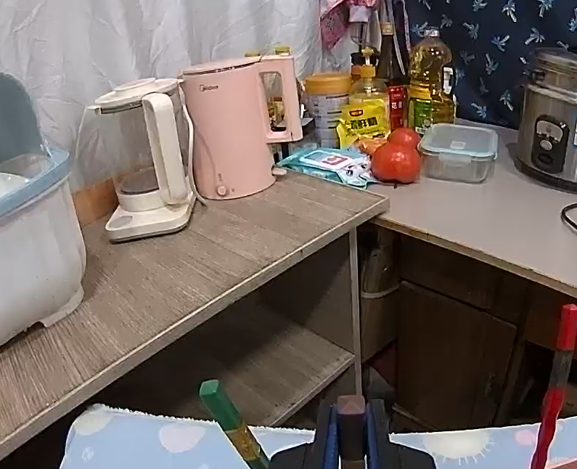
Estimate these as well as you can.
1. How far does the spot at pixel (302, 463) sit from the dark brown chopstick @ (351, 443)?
2.1 centimeters.
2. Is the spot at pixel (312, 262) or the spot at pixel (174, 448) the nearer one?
The spot at pixel (174, 448).
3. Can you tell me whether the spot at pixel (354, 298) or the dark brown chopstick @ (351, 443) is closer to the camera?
The dark brown chopstick @ (351, 443).
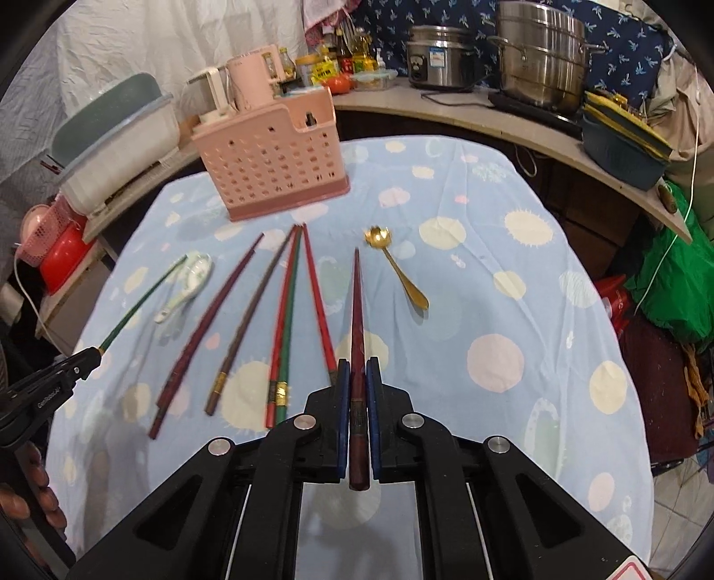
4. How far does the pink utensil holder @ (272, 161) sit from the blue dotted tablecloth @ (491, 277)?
28.8 centimeters.
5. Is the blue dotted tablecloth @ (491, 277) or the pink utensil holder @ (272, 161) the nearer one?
The blue dotted tablecloth.
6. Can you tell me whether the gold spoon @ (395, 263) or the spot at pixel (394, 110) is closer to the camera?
The gold spoon @ (395, 263).
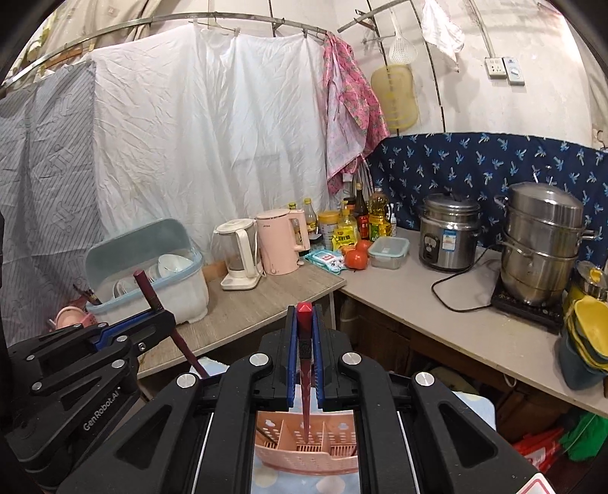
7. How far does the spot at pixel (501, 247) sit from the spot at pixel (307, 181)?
98.4 centimeters.
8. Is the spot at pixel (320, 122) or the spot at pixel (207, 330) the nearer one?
The spot at pixel (207, 330).
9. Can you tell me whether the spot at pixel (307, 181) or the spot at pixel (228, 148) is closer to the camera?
The spot at pixel (228, 148).
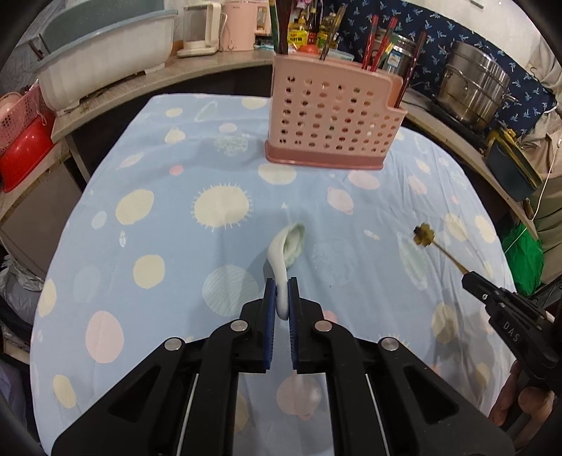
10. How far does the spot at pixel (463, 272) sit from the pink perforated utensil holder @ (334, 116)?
26.6 centimeters.
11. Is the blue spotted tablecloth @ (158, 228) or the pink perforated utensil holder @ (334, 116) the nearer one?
The blue spotted tablecloth.
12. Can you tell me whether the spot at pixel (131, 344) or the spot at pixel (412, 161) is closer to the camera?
The spot at pixel (131, 344).
